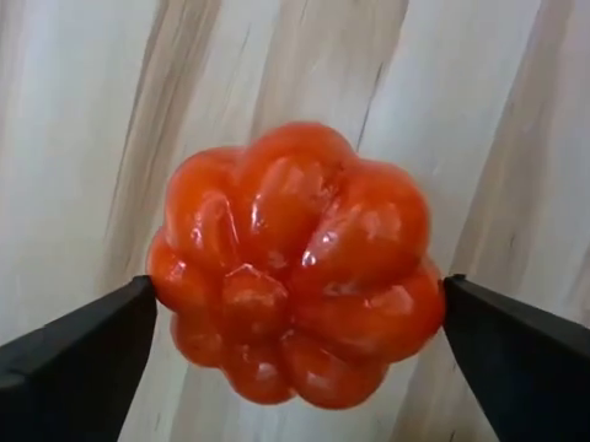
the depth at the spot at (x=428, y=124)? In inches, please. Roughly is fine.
6 in
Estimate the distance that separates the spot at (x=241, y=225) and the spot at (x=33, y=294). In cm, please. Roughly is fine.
11 cm
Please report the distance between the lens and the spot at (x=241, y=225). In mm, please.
91 mm
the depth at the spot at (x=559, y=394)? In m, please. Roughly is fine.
0.07 m
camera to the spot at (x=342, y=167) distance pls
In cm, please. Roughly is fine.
9 cm
